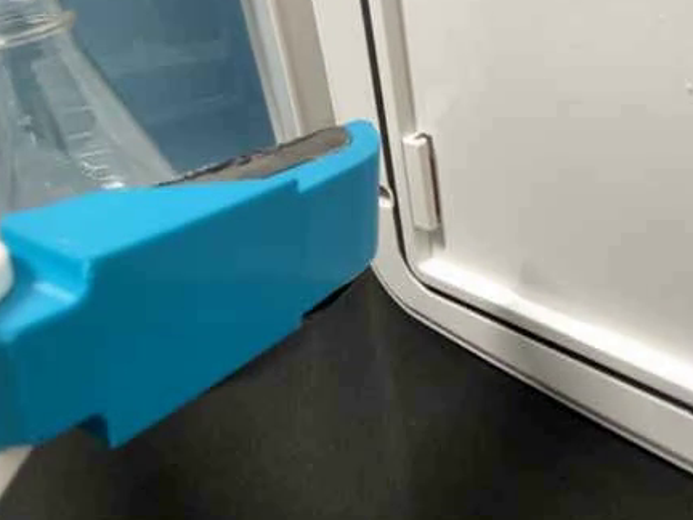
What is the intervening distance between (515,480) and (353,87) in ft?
0.449

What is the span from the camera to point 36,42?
219 millimetres

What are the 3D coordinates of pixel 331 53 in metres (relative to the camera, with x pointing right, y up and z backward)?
(-0.005, 0.072, -0.241)

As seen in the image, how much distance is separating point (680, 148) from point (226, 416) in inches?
6.97

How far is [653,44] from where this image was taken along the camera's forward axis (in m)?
0.152

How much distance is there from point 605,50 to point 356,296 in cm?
16.5

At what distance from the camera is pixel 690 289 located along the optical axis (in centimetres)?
17.4

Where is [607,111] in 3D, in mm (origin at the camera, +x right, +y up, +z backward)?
(65, 37, -170)

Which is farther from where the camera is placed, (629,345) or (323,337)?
(323,337)

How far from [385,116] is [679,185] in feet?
0.328

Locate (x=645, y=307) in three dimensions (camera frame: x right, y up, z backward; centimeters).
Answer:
(8.1, -1.3, -18.7)

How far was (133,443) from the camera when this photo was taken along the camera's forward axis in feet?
0.845

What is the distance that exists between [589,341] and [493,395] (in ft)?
0.154

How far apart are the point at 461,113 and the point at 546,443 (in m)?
0.106

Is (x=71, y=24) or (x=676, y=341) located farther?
(x=71, y=24)

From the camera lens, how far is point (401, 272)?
26.6cm

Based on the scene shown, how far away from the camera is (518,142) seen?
0.197 m

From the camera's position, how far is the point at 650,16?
0.150 m

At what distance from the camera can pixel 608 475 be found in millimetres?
205

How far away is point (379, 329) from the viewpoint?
11.04 inches

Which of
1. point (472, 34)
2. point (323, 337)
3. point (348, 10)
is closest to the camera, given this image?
point (472, 34)

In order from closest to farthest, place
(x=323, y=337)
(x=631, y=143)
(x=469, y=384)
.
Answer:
(x=631, y=143) → (x=469, y=384) → (x=323, y=337)

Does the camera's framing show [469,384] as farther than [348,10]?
Yes
